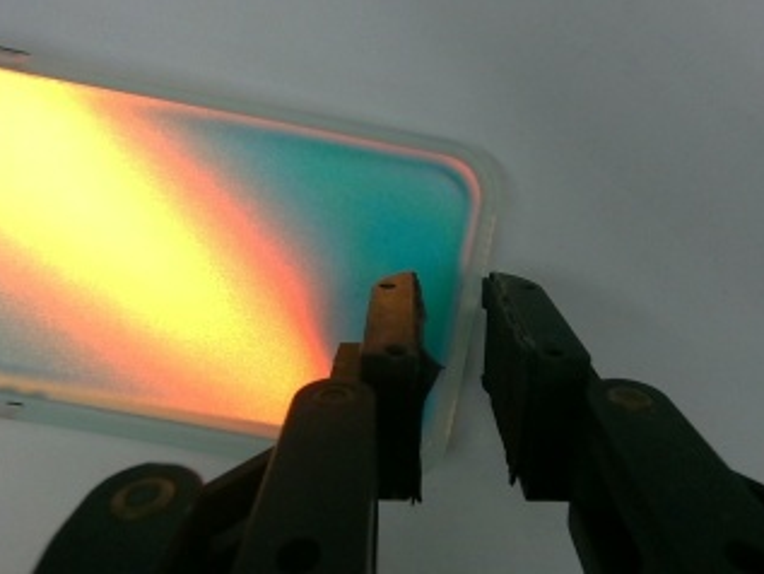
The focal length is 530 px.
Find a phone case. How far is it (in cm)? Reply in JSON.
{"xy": [153, 237], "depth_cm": 11.3}
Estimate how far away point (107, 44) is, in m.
0.11
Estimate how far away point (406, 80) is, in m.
0.11
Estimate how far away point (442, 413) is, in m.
0.12
